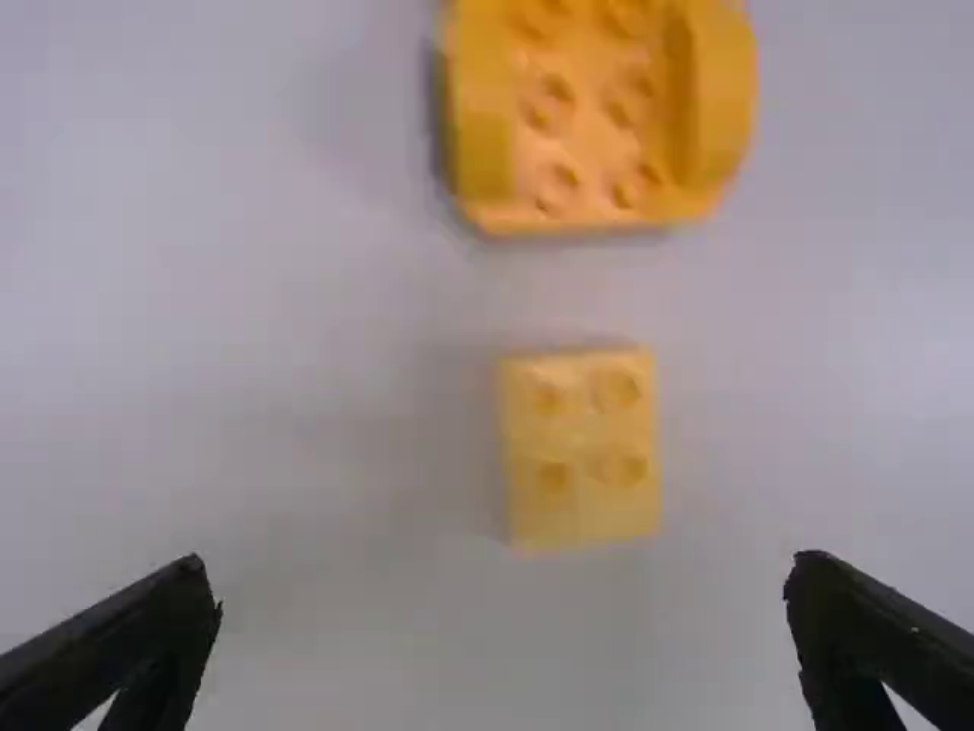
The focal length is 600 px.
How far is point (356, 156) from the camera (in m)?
0.135
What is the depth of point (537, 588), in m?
0.152
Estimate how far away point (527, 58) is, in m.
0.112
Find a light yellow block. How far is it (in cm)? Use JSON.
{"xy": [576, 410], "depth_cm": 12.8}
